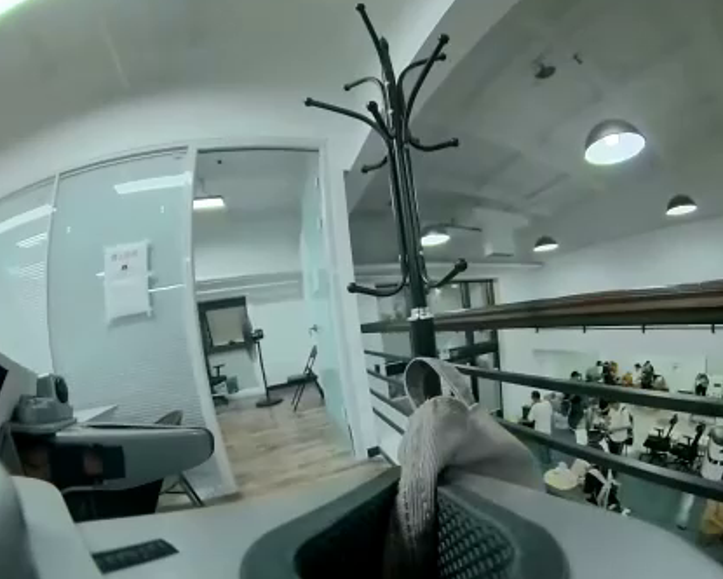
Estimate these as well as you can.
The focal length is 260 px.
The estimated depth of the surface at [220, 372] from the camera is 4.16 metres.
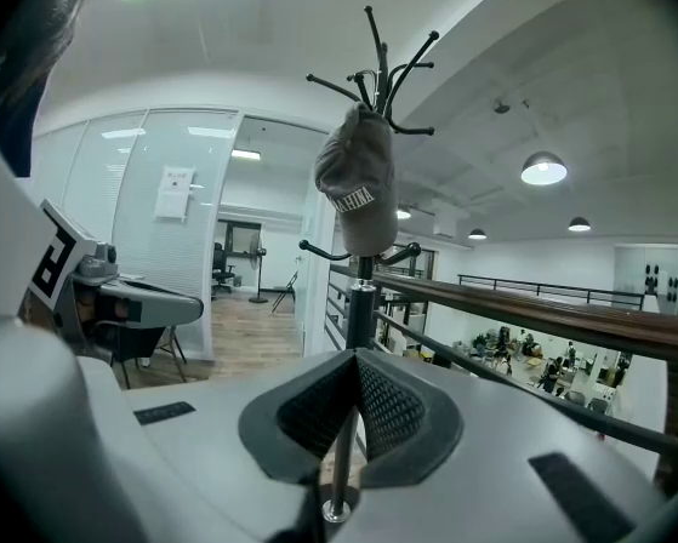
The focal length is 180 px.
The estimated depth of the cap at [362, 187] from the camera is 0.26 metres.
